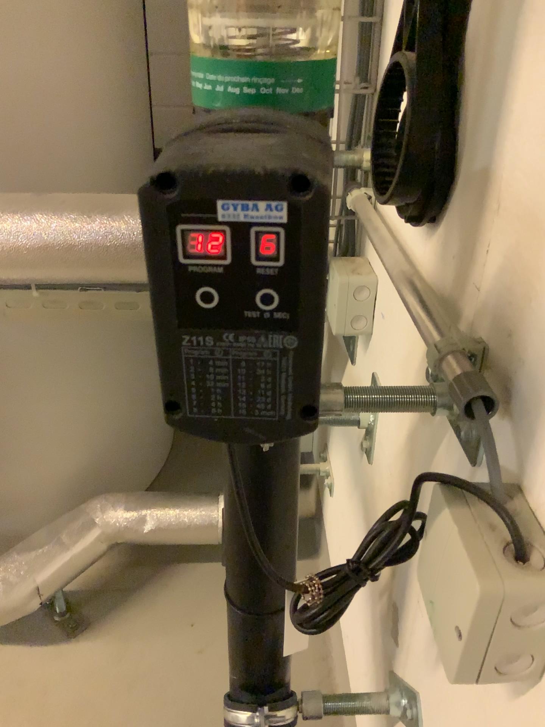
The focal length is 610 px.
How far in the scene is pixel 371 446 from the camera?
2.48 feet

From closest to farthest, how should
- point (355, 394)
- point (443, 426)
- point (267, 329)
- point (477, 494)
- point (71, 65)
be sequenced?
point (267, 329), point (477, 494), point (355, 394), point (443, 426), point (71, 65)

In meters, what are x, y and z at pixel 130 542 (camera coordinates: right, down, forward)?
(-0.28, 0.38, 1.22)

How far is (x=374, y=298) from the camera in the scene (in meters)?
0.72

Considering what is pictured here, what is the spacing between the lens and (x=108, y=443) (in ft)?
4.39

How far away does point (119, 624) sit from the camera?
3.84ft

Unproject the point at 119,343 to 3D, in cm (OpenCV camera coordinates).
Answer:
(-32, -3, 129)

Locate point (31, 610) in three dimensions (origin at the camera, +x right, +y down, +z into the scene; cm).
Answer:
(-46, 49, 116)

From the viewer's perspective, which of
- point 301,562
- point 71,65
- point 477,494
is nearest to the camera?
point 477,494

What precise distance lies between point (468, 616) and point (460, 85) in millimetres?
344

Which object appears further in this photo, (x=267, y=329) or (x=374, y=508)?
(x=374, y=508)

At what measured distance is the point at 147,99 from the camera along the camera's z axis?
125cm

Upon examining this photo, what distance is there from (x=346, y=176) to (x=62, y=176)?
0.56 metres

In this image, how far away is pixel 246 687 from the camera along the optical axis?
0.57 m

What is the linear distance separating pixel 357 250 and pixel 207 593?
0.82m

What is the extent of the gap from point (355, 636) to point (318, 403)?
72cm

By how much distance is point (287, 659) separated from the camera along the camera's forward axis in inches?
25.6

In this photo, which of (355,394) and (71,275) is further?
(71,275)

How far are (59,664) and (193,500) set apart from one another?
0.37m

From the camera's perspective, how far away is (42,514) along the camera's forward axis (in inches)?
49.8

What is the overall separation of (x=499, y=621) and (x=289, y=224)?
23 centimetres

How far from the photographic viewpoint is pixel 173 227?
238 millimetres

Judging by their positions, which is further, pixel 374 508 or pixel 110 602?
pixel 110 602
